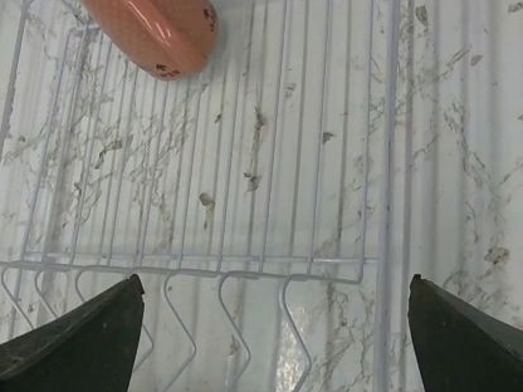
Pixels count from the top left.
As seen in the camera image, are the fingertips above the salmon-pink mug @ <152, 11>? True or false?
False
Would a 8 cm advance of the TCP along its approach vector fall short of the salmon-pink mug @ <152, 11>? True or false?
True
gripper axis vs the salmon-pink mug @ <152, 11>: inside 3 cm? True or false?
False
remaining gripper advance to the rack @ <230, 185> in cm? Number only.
16.2
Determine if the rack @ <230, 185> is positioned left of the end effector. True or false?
True
